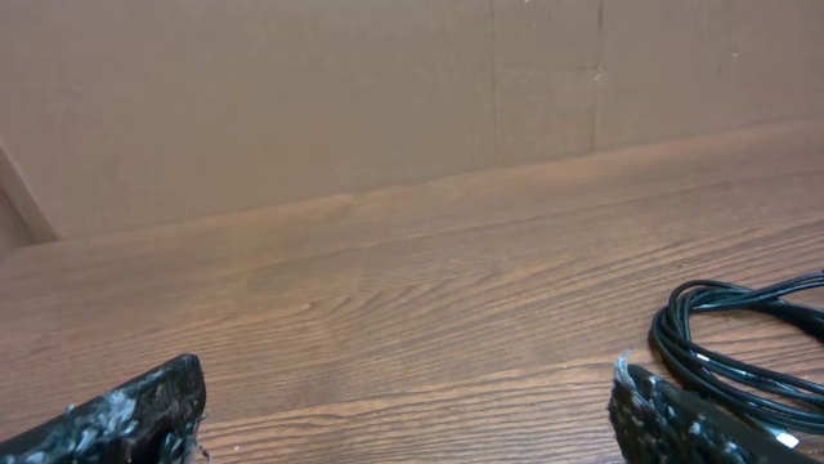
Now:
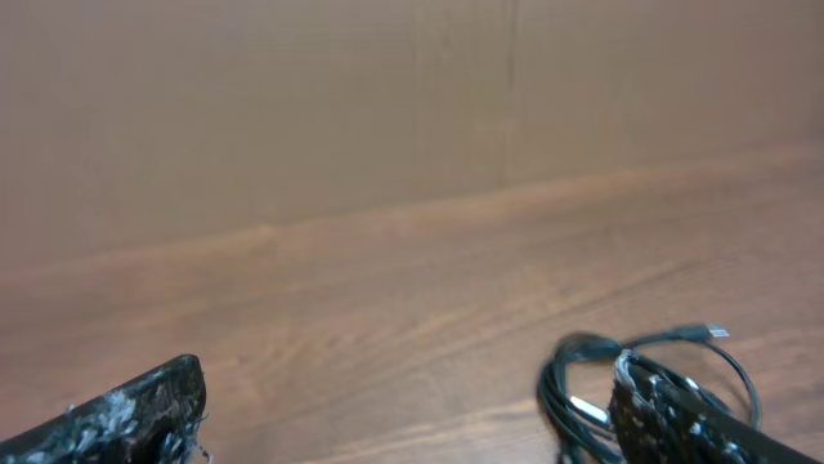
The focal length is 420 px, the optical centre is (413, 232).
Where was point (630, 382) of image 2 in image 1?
on the gripper
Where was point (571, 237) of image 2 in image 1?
[678, 192]
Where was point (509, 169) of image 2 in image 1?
[598, 132]
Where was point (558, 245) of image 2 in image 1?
[662, 200]
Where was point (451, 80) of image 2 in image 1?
[532, 31]
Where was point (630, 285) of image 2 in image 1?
[762, 236]
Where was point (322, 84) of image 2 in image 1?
[397, 42]
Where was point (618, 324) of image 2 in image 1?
[748, 272]
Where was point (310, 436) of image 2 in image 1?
[382, 375]
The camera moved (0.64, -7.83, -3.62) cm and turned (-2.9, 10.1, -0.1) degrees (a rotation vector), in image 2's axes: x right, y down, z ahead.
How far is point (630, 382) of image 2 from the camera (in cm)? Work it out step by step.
In image 1: it moves with the camera, so can't triangulate
Depth by eye ≈ 8.8 cm
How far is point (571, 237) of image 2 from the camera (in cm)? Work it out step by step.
In image 1: (678, 192)
Lens distortion: small
Corrected for the turn = (678, 192) rotated by (2.9, -10.1, 0.1) degrees = (585, 175)
Parallax in y = 175 - 237 = -62 px
Pixels from centre = 175 - 232 = -57 px
Depth = (focal length · move down - pixels from centre · move ahead) / parallax = (420 · (-7.83) - (-57) · (-3.62)) / (-62) = (-3288.6 - 206.34) / (-62) = -3494.94 / (-62) = 56.4 cm
